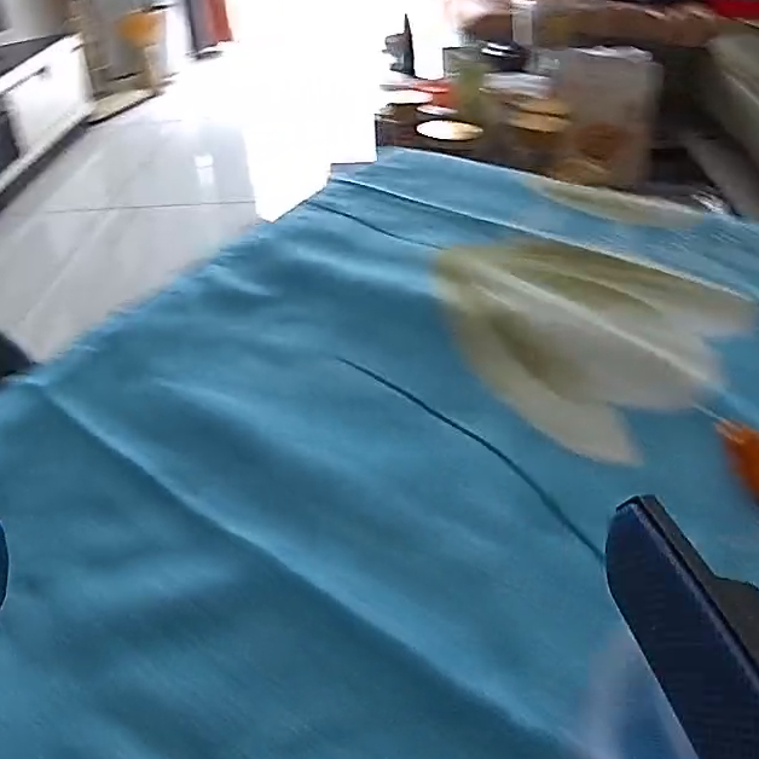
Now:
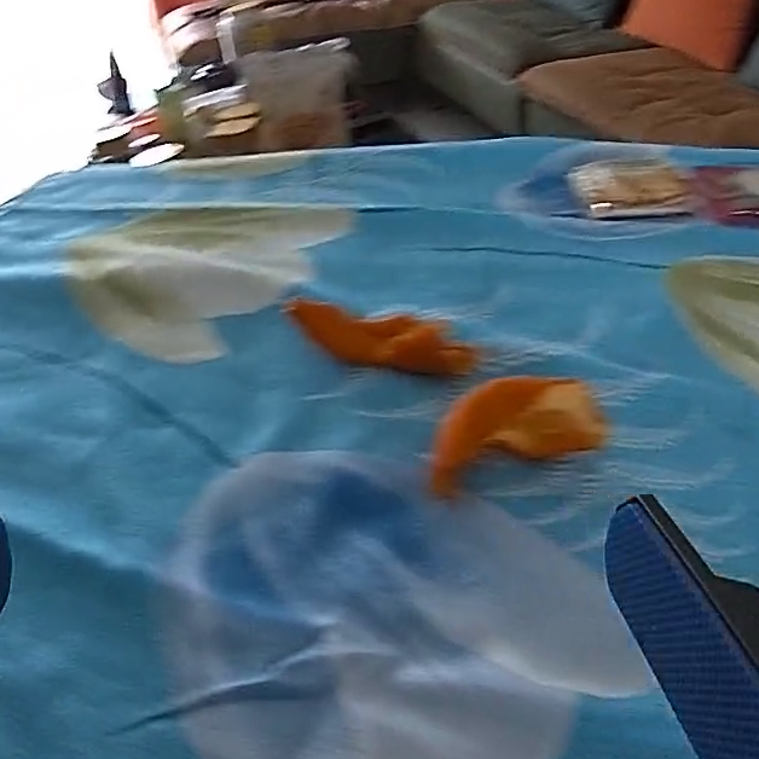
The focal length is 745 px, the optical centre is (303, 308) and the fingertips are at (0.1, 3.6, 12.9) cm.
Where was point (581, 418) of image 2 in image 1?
out of view
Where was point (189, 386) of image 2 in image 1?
[594, 489]
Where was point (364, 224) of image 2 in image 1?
out of view
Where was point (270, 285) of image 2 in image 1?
[683, 382]
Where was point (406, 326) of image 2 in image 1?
out of view
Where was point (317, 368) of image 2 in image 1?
[732, 502]
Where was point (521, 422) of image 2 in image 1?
out of view
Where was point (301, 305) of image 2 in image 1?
[731, 424]
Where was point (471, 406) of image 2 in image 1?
out of view
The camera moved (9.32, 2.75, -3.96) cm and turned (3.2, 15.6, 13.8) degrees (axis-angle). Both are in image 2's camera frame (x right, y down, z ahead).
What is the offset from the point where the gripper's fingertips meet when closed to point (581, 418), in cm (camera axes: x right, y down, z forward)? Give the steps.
Match in image 1: out of view, so can't triangulate
Depth ≈ 22.4 cm
Right of the camera ≈ 8.9 cm
Down from the camera ≈ 3.5 cm
From the fingertips = (right, down, depth) − fingertips = (8.9, 3.5, 22.4) − (0.1, 3.6, 12.9) = (8.8, -0.1, 9.5) cm
Between the fingers? no
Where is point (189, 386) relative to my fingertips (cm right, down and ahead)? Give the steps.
Match in image 1: (594, 489)
Lens distortion: too large to triangulate
Depth ≈ 29.0 cm
Right of the camera = (x − centre x) × depth ÷ focal length = (189 − 303) × 29.0 ÷ 745 = -4.4 cm
Down from the camera = (y − centre y) × depth ÷ focal length = (386 − 308) × 29.0 ÷ 745 = 3.0 cm
From the fingertips = (right, down, depth) − fingertips = (-4.4, 3.0, 29.0) − (0.1, 3.6, 12.9) = (-4.5, -0.6, 16.1) cm
Between the fingers? no
